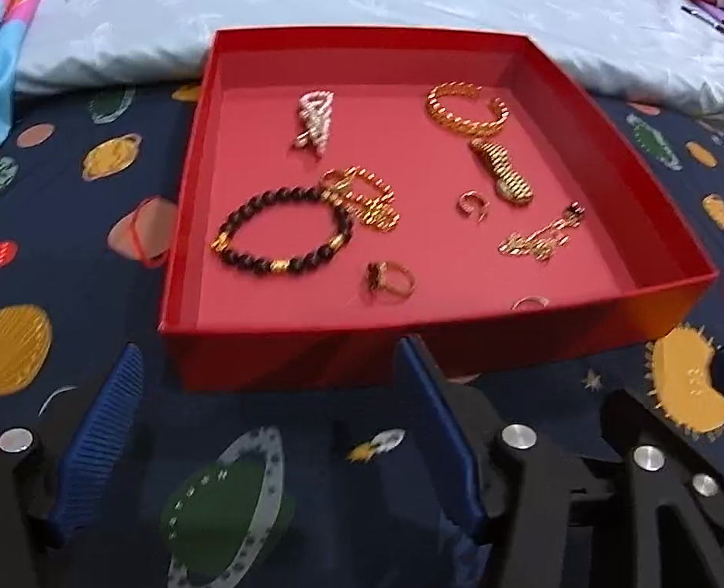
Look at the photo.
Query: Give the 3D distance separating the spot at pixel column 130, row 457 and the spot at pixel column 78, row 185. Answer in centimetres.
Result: A string stretched from the spot at pixel column 130, row 457 to the spot at pixel column 78, row 185 would measure 17.6 centimetres.
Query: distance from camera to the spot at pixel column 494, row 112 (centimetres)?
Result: Along the camera's viewing axis, the spot at pixel column 494, row 112 is 32.7 centimetres out.
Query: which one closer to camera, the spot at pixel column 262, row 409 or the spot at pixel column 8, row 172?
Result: Checking the spot at pixel column 262, row 409 against the spot at pixel column 8, row 172, the one with less depth is the spot at pixel column 262, row 409.
